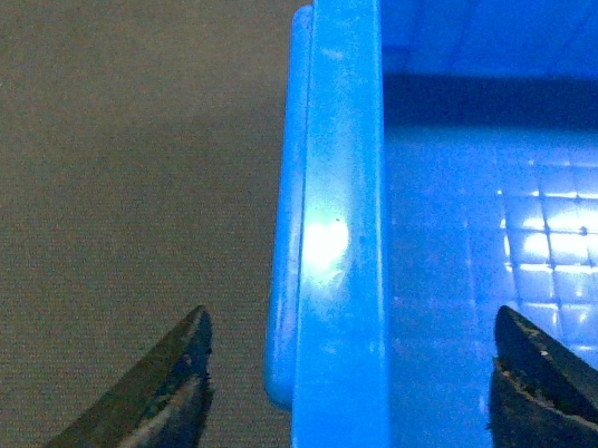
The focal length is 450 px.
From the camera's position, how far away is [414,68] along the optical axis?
0.913 ft

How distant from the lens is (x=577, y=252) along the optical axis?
0.25 meters

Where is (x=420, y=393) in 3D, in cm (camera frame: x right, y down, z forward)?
(5.8, 8.2, 21.6)

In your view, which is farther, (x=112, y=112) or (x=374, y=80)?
(x=112, y=112)

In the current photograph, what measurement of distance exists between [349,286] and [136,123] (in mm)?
252

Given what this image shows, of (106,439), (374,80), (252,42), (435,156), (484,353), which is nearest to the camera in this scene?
(106,439)

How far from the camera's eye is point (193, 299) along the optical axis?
0.793 ft

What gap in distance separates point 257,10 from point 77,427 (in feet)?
1.08

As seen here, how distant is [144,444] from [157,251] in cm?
19.1

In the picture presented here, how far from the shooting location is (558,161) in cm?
27.1

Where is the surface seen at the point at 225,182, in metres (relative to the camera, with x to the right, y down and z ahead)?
(-0.043, -0.025, 0.272)

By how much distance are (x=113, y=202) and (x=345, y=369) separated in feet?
0.74

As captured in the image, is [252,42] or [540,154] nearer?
[540,154]

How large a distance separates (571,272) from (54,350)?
27.4 centimetres

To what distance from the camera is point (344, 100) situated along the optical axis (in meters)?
0.10

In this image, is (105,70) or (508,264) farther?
(105,70)

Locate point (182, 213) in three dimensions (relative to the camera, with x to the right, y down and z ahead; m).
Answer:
(-0.066, -0.006, 0.264)

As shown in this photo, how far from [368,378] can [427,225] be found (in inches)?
7.43

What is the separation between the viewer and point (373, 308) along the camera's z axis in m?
0.08

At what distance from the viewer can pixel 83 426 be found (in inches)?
2.77

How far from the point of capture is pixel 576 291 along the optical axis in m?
0.24

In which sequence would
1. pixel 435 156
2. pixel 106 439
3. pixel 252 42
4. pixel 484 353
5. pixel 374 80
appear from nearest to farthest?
pixel 106 439, pixel 374 80, pixel 484 353, pixel 435 156, pixel 252 42

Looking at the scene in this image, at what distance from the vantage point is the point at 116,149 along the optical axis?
0.937ft
